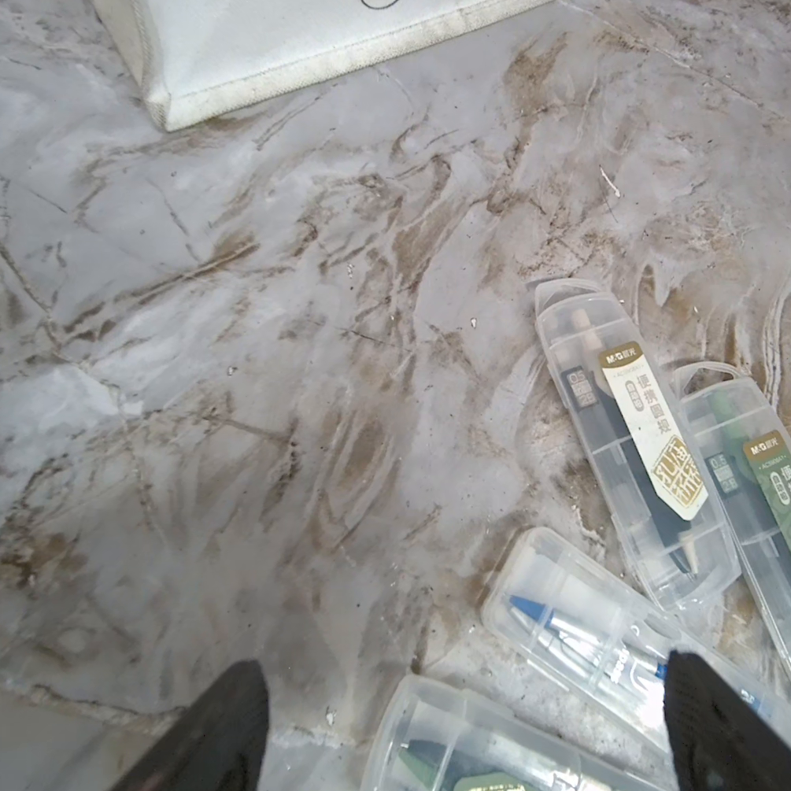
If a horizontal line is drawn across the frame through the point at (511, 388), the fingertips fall below it.
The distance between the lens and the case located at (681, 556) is 8.6 in.
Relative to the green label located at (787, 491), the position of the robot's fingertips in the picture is lower.
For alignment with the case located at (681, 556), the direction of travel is right.
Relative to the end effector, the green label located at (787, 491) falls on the right.
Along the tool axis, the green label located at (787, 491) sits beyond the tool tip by 4.8 in.
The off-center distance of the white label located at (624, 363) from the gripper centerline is 2.6 in to the right.
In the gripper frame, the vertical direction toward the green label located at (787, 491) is down.
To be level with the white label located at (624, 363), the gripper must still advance 5.8 in.
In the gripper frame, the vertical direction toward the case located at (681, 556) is down.
